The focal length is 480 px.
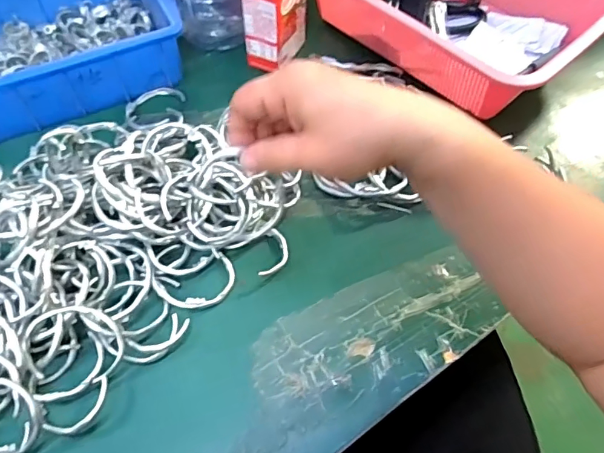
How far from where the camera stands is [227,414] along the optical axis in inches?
13.41

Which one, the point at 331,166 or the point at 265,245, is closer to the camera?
the point at 331,166

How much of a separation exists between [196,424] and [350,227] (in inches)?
8.10

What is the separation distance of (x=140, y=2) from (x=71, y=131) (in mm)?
243

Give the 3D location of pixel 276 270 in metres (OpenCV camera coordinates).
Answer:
(-0.022, 0.038, 0.402)

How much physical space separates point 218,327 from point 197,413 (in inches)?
2.58

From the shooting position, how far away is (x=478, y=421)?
43.9 cm

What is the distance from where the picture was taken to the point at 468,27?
0.523m

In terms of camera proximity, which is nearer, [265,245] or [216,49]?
[265,245]

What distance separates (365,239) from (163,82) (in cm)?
27.4

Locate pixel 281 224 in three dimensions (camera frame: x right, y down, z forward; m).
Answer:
(-0.019, -0.002, 0.424)

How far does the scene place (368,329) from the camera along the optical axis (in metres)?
0.378

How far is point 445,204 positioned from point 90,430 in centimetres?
28.6

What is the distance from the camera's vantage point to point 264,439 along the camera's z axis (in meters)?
0.333

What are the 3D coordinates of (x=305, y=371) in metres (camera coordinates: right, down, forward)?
(0.002, 0.110, 0.359)

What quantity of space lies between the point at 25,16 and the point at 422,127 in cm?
50.7

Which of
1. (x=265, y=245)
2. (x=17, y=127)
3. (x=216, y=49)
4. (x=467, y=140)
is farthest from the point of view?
(x=216, y=49)

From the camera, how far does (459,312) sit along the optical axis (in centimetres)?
38.9

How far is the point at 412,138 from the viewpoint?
0.834 feet

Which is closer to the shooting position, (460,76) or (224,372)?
(224,372)

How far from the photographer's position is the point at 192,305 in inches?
14.78

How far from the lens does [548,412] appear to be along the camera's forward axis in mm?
505

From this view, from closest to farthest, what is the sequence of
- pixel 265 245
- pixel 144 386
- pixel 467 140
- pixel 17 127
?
pixel 467 140 < pixel 144 386 < pixel 265 245 < pixel 17 127
